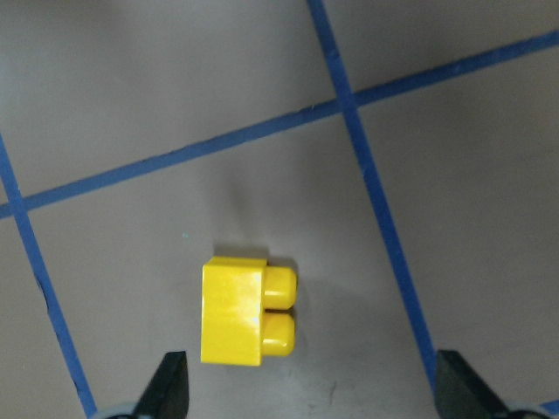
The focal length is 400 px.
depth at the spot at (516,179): 25.9 cm
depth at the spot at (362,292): 27.1 cm
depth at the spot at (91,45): 27.0 cm
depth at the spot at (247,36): 26.2 cm
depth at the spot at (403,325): 27.0 cm
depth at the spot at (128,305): 28.1 cm
